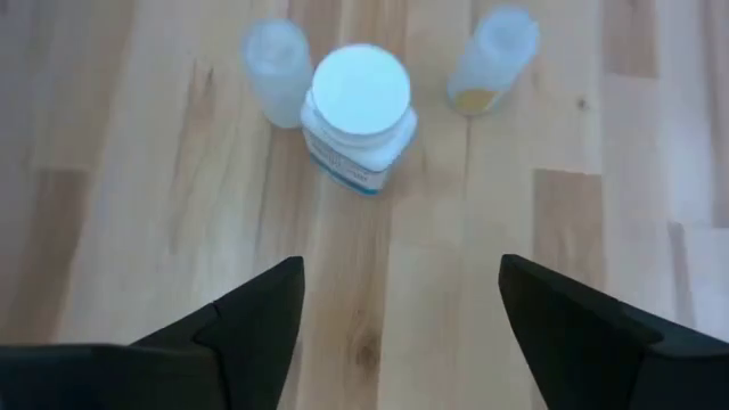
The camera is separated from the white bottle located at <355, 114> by 0.141 metres.
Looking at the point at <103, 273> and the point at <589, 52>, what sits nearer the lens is the point at <103, 273>.
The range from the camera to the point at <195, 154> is 0.219 metres.
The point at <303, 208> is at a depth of 0.217 metres.
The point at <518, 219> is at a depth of 0.225 metres.
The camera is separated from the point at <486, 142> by 0.233 metres.
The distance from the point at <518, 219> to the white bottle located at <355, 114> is 0.135 metres.
